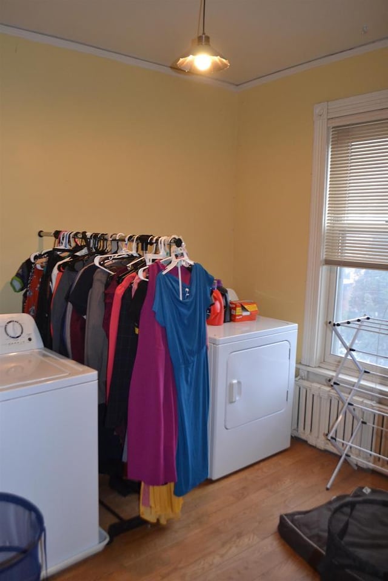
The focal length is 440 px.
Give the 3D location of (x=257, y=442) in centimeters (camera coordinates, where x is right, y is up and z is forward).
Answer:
(41, -100, 290)

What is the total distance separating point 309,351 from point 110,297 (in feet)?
5.49

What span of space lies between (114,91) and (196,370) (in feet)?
6.50

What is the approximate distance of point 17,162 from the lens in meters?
2.67

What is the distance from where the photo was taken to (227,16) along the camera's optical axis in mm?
2367

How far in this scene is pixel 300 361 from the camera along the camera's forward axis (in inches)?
129

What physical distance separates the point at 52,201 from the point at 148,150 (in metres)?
0.81

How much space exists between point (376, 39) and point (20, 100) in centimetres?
214

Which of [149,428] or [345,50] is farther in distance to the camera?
[345,50]

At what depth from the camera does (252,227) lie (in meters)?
3.60

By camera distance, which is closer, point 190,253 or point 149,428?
point 149,428

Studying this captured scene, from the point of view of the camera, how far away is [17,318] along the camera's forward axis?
7.79 ft

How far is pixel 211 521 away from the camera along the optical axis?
2344 millimetres

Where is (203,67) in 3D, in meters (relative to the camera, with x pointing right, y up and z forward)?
(0.05, 1.07, 2.13)

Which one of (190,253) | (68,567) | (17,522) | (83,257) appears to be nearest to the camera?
(17,522)

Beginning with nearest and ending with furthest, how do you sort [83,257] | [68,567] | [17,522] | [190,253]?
1. [17,522]
2. [68,567]
3. [83,257]
4. [190,253]

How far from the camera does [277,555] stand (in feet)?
6.97

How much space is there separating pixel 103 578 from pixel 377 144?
279 cm

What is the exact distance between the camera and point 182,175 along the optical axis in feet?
11.2

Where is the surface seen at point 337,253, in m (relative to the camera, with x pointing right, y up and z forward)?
(0.97, 0.25, 3.01)

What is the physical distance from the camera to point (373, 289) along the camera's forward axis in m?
2.89

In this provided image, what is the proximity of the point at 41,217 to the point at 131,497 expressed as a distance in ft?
5.81
